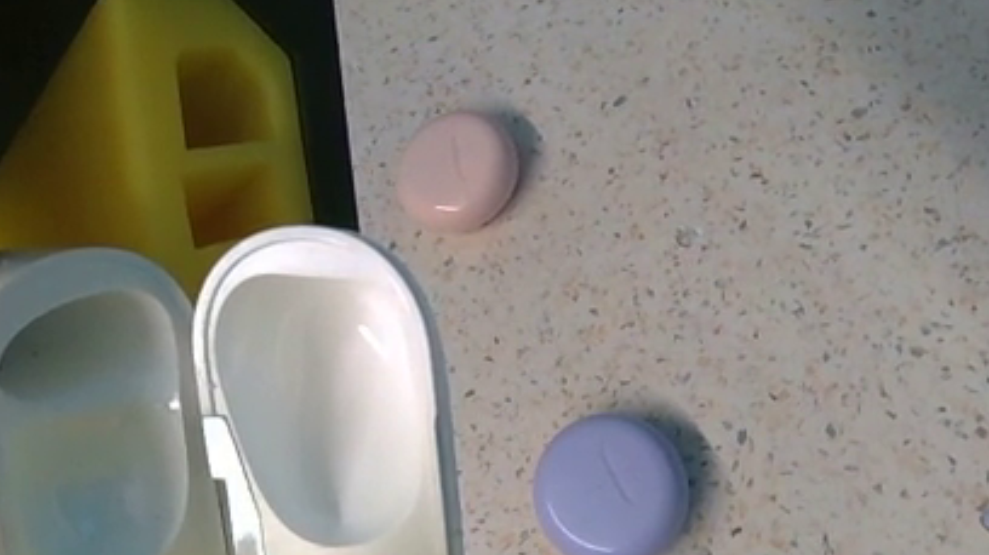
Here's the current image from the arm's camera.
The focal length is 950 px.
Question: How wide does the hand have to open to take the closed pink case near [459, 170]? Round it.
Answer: Roughly 2 in.

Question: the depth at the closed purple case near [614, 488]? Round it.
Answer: About 12 in from the camera.

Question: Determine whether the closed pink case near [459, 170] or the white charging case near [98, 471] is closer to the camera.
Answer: The white charging case is the nearer one.

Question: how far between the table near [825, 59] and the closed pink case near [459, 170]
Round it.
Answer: Estimated: 5 in.

